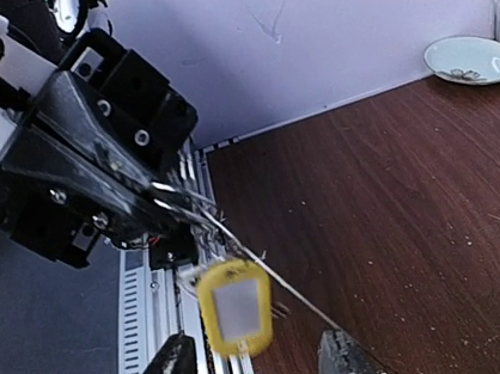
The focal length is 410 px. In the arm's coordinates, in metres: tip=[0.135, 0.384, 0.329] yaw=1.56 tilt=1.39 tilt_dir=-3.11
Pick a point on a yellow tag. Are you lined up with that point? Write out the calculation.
Yellow tag: pixel (235, 289)
Spot straight below the gripper: below the image
Offset right in the image ≈ -0.007 m
Offset up in the image ≈ 0.023 m
Image right, in the arm's axes = (cos(yaw), sin(yaw)) = (cos(1.56), sin(1.56)) = (0.011, 1.000)
Image up, in the arm's axes = (-sin(yaw), cos(yaw)) = (-1.000, 0.011)
Move = offset right * image right + offset up * image up = -0.007 * (0.011, 1.000) + 0.023 * (-1.000, 0.011) = (-0.023, -0.007) m
Goal = tip + move = (0.135, 0.384) + (-0.023, -0.007) = (0.112, 0.377) m
Length of the move = sqrt((-0.023)^2 + (-0.007)^2) = 0.024 m
Lined up (within 0.02 m)? 0.024 >= 0.02, so no
